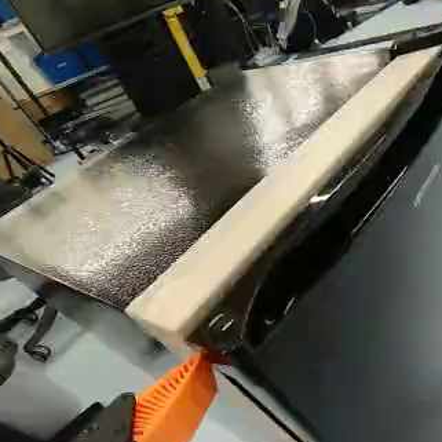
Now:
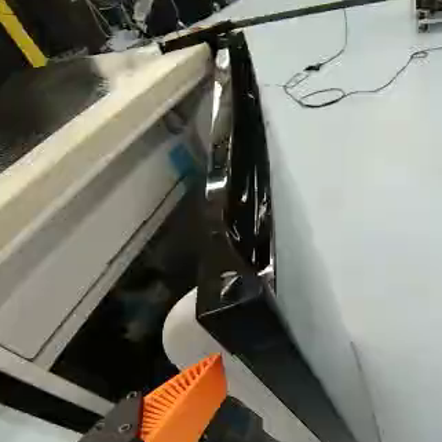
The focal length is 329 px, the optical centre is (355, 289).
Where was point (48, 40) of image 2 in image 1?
[208, 54]
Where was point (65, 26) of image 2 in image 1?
[221, 42]
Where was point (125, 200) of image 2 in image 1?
hidden
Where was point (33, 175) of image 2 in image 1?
[319, 173]
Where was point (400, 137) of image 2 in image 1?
out of view
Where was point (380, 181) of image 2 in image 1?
out of view
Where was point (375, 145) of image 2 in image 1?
out of view
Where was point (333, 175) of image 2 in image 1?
out of view
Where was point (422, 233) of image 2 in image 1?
out of view
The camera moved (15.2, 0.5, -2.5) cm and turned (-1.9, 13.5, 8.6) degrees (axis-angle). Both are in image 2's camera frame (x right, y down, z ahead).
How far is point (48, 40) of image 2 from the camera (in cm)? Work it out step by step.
Same point in image 1: (208, 54)
Lens distortion: too large to triangulate
Estimated depth ≈ 318.2 cm
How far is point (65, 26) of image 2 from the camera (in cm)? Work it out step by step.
Same point in image 1: (221, 42)
Lens distortion: too large to triangulate
Estimated depth ≈ 316.3 cm
